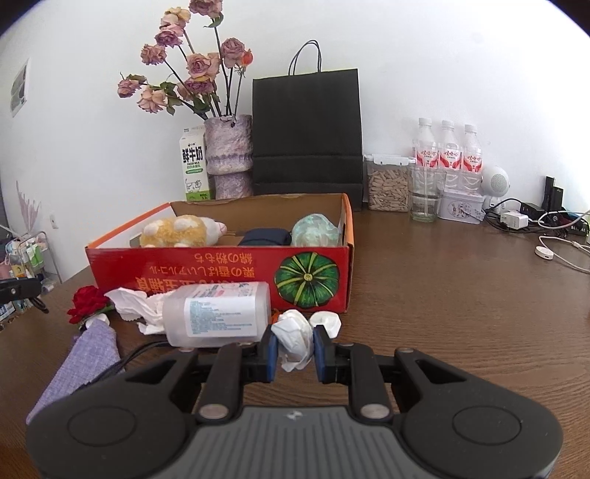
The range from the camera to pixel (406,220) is 53 centimetres.
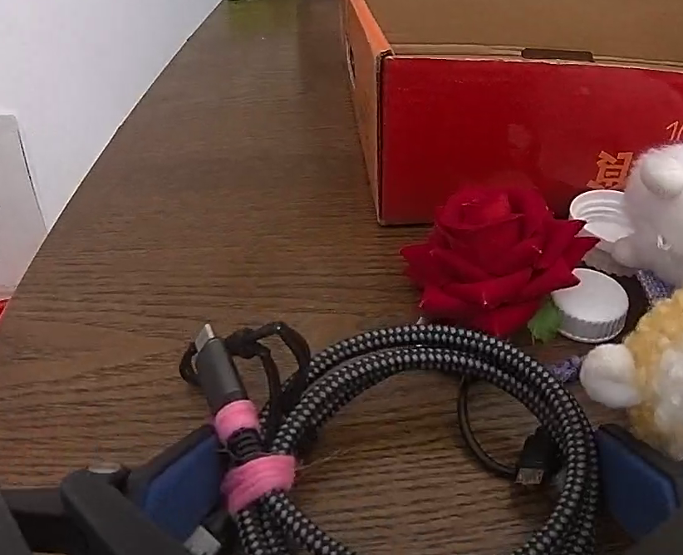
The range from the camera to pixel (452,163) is 23 centimetres.
